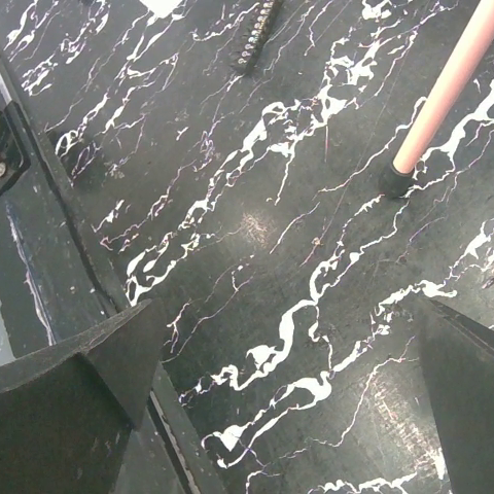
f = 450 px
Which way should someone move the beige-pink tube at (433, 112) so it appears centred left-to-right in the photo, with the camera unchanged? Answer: Left
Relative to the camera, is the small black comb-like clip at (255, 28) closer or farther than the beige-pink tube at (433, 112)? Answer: Farther
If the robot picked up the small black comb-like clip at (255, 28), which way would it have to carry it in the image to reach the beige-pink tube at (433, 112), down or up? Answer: Down
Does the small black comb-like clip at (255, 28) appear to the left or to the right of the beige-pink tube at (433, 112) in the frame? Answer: Left
